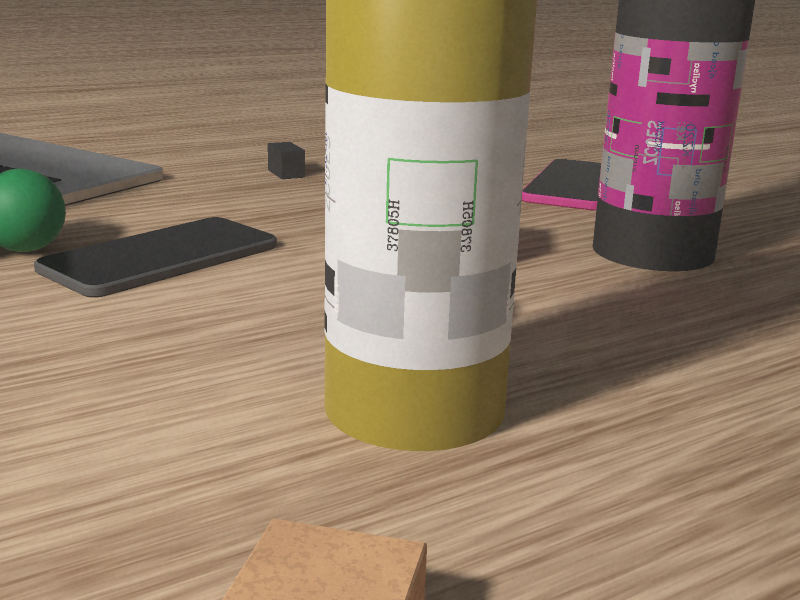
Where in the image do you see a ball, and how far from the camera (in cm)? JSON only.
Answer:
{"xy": [29, 210], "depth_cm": 64.2}

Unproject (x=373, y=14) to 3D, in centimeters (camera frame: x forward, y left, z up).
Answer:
(37.3, 1.0, 11.0)

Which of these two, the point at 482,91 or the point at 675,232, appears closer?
the point at 482,91

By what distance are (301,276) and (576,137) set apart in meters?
0.56

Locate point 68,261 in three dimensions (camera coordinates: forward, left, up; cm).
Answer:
(63.2, 21.6, 2.5)

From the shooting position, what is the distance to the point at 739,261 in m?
0.70

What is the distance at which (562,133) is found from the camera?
1.12 m

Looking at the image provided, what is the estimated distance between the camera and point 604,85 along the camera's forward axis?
1.49 meters

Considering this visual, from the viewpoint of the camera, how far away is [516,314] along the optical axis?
1.943ft

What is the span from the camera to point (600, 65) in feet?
5.60

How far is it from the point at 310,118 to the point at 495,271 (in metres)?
0.79

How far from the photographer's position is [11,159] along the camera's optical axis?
0.87 metres

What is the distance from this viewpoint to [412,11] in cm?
36.7

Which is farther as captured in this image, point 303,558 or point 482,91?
point 482,91

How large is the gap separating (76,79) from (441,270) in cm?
112.9

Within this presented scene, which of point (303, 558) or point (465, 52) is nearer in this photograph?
point (303, 558)

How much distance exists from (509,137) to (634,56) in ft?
0.93

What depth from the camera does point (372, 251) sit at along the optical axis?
0.41 m

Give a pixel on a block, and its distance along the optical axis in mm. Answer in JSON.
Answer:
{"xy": [286, 160], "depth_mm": 879}
